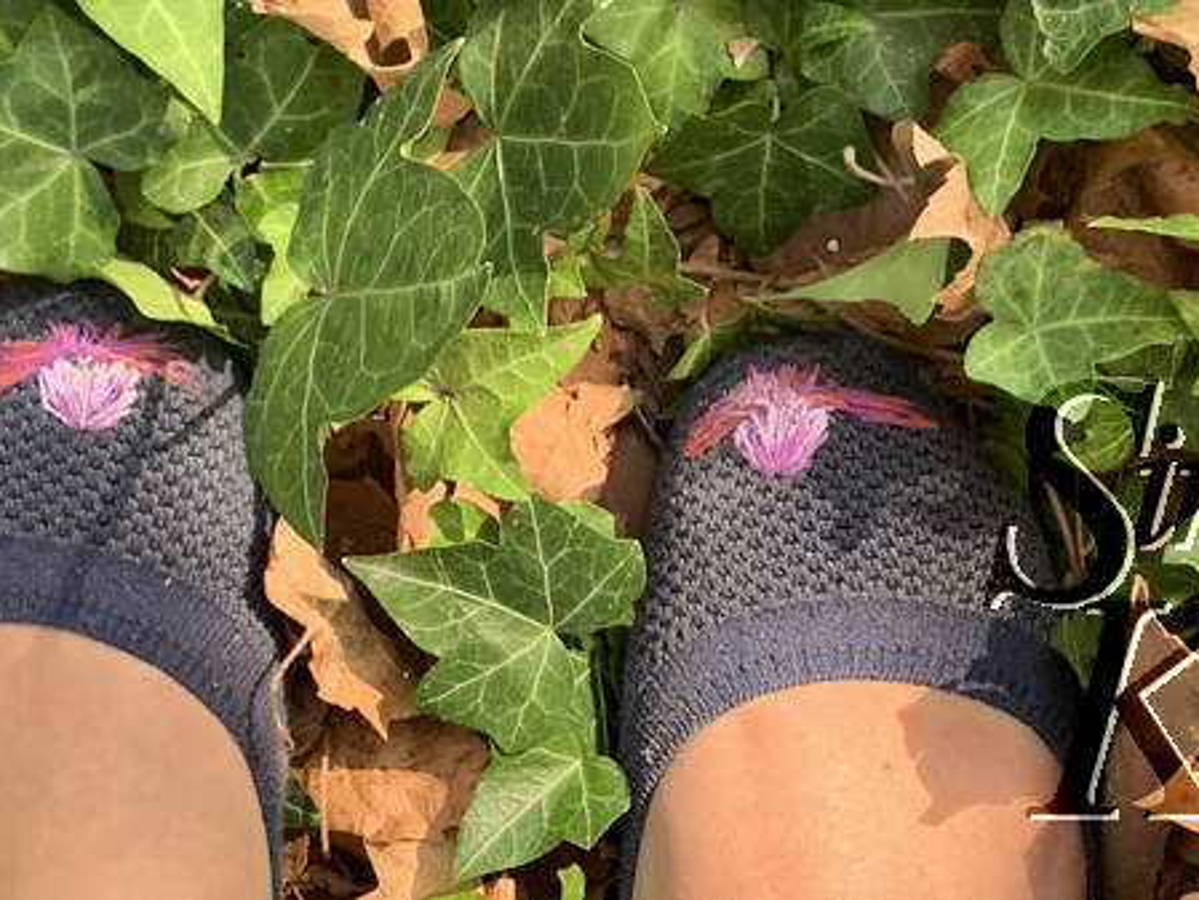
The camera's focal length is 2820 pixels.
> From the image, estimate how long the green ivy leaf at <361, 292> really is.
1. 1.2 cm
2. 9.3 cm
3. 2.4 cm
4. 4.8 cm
2
